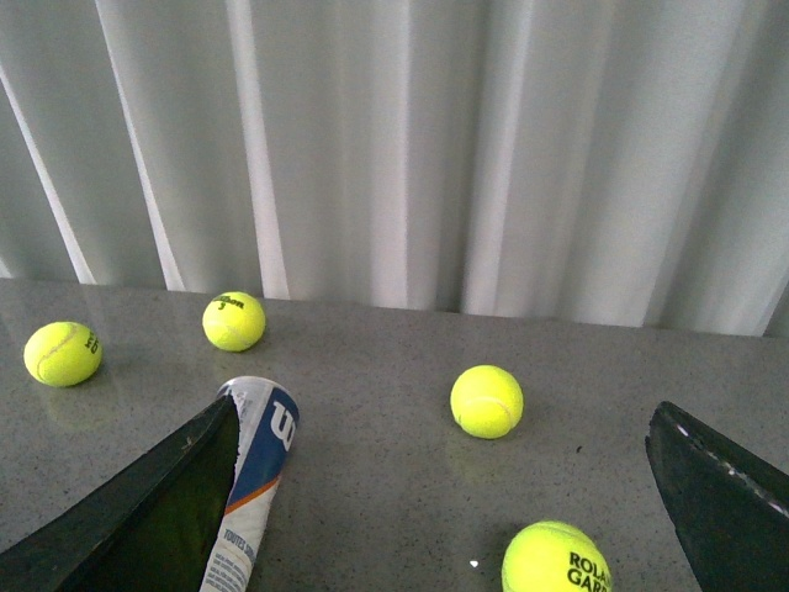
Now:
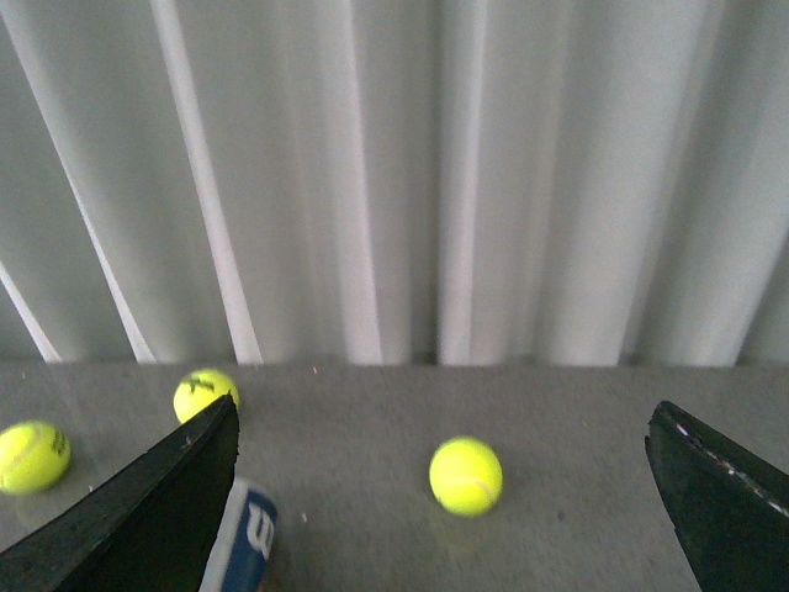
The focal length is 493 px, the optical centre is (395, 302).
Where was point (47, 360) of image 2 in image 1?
[81, 281]
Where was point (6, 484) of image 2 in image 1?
[41, 371]
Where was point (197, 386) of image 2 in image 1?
[227, 303]
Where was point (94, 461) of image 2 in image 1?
[123, 368]
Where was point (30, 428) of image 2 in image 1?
[67, 324]
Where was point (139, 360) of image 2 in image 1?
[170, 287]
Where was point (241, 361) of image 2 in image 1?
[267, 295]
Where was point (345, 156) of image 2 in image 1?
[390, 85]
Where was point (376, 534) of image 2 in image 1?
[394, 449]
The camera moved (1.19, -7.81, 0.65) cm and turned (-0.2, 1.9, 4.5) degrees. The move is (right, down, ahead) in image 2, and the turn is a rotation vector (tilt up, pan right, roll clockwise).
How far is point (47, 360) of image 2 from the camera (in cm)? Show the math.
In image 1: (81, 281)
Lens distortion: small
With the camera's turn undone = (81, 281) rotated by (0.2, -1.9, -4.5) degrees = (57, 305)
Shift in y = 305 - 360 = -55 px
Pixels from centre = 305 - 302 = 3 px
Depth = (focal length × move down - pixels from centre × move ahead) / shift = (493 × (-7.81) - 3 × 0.65) / (-55) = (-3850.33 - 1.95) / (-55) = -3852.28 / (-55) = 70.0 cm
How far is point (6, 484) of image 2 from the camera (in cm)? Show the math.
In image 1: (41, 371)
Lens distortion: small
With the camera's turn undone = (41, 371) rotated by (0.2, -1.9, -4.5) degrees = (23, 400)
Shift in y = 400 - 484 = -84 px
Pixels from centre = 400 - 302 = 98 px
Depth = (focal length × move down - pixels from centre × move ahead) / shift = (493 × (-7.81) - 98 × 0.65) / (-84) = (-3850.33 - 63.7) / (-84) = -3914.03 / (-84) = 46.6 cm
